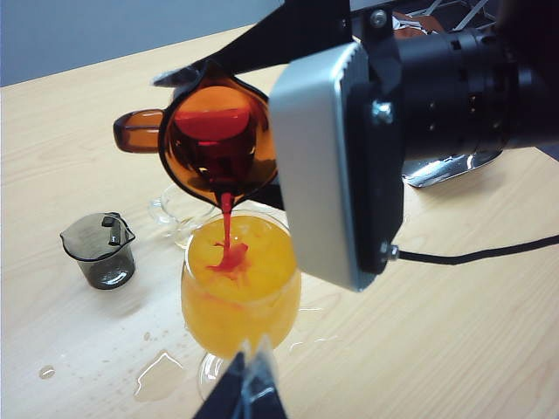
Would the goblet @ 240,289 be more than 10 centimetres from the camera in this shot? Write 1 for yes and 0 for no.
1
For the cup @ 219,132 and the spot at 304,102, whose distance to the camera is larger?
cup @ 219,132
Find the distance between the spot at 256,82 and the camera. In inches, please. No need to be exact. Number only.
28
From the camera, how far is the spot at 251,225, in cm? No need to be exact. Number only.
24
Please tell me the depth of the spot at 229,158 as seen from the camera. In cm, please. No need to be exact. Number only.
20
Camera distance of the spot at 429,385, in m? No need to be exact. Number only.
0.39
